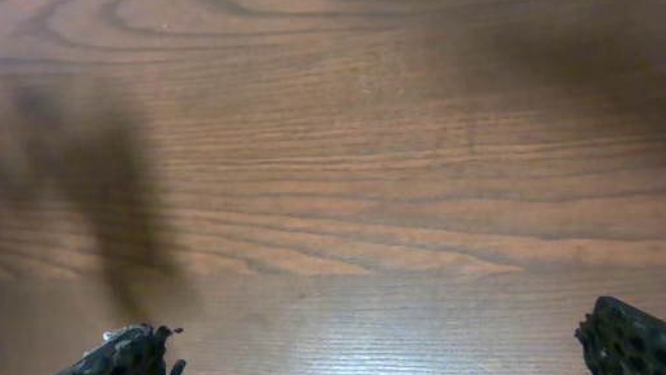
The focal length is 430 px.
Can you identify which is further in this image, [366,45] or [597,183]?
[366,45]

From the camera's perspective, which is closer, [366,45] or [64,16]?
[366,45]

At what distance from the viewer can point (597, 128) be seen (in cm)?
28.4

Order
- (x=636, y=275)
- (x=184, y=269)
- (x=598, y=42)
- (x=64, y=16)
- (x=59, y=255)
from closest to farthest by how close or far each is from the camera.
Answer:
(x=636, y=275), (x=598, y=42), (x=184, y=269), (x=59, y=255), (x=64, y=16)

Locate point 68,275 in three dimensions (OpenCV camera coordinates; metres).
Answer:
(-0.239, 0.080, 0.396)

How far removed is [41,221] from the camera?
0.414 meters

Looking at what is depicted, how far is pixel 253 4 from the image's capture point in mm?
380

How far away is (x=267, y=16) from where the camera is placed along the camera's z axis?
0.374 meters

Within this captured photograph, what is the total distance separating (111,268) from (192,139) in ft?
0.443

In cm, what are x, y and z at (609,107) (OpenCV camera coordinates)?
(19.3, -5.6, 28.4)

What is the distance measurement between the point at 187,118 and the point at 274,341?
0.206m

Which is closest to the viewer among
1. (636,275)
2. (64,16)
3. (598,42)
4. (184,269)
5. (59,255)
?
(636,275)

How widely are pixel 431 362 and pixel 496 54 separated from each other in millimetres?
231

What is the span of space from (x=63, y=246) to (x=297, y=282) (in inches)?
9.13

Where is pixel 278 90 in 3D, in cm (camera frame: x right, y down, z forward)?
(-4.5, -8.1, 36.0)

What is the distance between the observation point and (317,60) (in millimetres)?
354

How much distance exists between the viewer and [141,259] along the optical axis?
1.232ft

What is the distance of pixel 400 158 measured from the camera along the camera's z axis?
12.68 inches

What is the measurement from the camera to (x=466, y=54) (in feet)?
1.045

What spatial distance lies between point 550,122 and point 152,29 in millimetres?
358

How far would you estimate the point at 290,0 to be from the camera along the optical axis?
37.0 centimetres

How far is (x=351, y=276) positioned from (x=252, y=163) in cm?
12.4

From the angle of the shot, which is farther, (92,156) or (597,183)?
(92,156)
